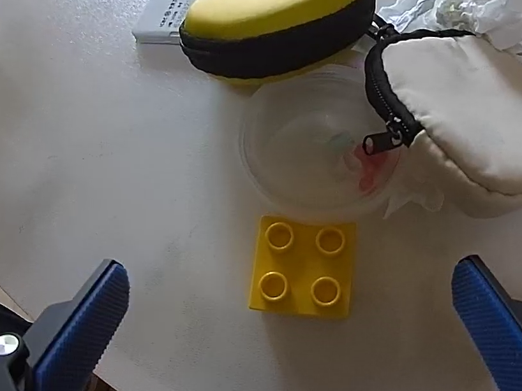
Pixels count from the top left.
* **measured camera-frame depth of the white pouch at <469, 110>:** 11.8 cm
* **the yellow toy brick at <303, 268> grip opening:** 3.1 cm
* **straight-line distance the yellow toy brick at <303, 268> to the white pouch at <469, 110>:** 7.4 cm
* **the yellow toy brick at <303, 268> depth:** 11.9 cm
